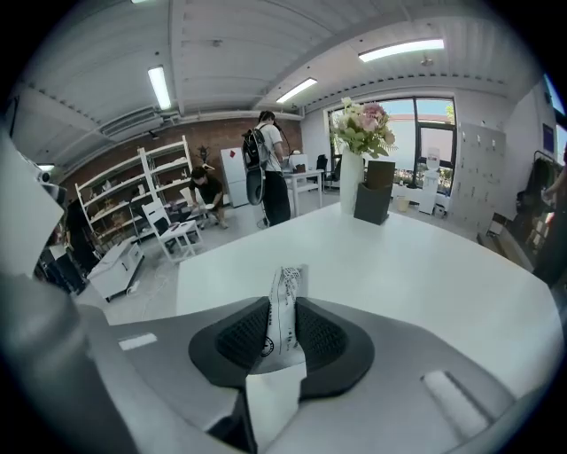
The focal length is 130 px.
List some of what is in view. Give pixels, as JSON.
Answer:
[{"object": "white printed wrapper", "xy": [289, 288]}]

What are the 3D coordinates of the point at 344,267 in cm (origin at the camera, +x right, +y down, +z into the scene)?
(9.5, 5.8, 19.9)

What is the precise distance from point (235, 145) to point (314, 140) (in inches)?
100.54

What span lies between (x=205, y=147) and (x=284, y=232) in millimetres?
3930

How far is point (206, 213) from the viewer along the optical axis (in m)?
2.570

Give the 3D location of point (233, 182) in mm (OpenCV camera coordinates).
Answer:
(-1293, -1243, 3182)

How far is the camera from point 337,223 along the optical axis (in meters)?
0.334

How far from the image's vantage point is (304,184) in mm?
1944

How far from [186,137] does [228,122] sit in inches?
45.85

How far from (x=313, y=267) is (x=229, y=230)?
86.67 inches

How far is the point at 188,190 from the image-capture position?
2286 millimetres

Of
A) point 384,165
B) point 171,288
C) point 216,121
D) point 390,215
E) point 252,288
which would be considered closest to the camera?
point 252,288

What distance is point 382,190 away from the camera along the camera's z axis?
10.50 inches

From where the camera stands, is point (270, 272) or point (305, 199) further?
point (305, 199)

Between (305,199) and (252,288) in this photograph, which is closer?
(252,288)

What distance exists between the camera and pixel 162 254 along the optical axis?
176.1 centimetres

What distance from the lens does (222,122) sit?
2.810 meters

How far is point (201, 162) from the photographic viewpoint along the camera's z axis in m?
2.964
